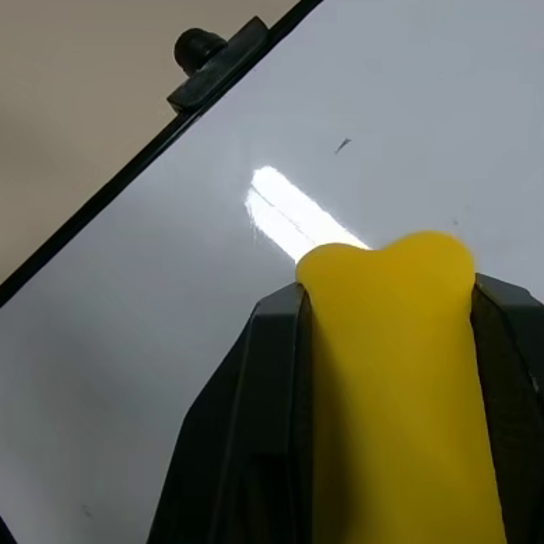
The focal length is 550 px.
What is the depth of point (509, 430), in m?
0.073
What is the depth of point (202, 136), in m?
0.138
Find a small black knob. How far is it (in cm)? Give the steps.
Location: (195, 46)
Edge pixels: (178, 62), (211, 33)
Size in the image = sqrt((211 - 178)^2 + (62 - 33)^2) = 44 px
Actual size: about 1.2 cm
Distance from the camera = focal length * actual size / size in the image = 550 * 1.2 / 44 = 15.0 cm
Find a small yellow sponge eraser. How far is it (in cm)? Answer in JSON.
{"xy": [403, 491], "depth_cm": 8.3}
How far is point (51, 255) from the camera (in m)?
0.131
